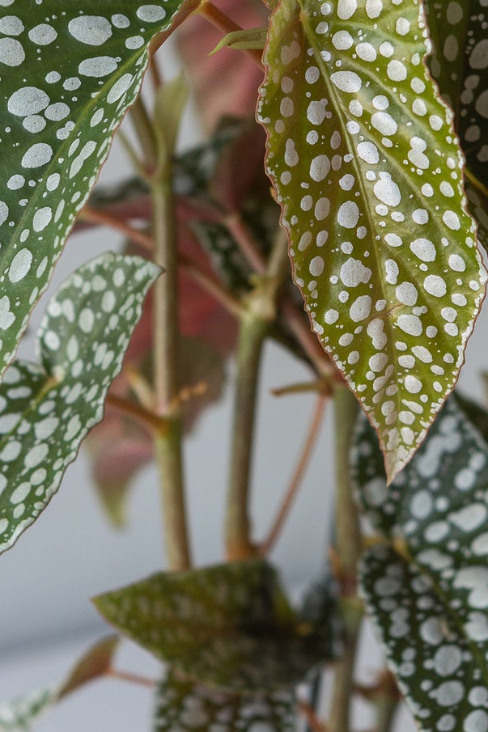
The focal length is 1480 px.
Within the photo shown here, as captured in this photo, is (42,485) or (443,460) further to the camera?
(443,460)

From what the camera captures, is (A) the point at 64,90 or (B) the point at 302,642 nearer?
(A) the point at 64,90

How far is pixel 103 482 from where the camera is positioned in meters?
0.96

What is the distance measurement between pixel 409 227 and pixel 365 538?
0.29m

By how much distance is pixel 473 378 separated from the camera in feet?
5.31

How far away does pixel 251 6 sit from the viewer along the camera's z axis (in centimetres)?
76

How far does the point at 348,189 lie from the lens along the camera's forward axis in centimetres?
44

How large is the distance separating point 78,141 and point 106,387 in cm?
11

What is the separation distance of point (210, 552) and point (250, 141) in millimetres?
900

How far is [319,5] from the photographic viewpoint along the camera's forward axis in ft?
1.50

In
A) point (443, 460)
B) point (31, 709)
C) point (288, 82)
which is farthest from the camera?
point (31, 709)

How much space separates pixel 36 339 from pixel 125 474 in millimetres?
362

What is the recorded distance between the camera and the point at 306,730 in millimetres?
873

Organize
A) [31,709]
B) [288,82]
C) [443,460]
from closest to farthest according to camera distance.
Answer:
[288,82]
[443,460]
[31,709]

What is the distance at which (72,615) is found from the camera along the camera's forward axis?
4.91 feet

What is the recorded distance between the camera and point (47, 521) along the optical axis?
142 cm

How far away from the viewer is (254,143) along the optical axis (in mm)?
735

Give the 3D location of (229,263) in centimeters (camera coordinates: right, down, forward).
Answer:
(-1, -5, 72)

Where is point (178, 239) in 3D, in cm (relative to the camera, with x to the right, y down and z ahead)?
(-3, -6, 68)

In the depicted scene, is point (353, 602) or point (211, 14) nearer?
point (211, 14)

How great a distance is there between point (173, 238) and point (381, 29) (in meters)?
0.22

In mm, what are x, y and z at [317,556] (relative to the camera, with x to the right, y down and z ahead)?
(80, 208, 1610)

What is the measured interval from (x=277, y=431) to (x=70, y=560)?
0.81ft
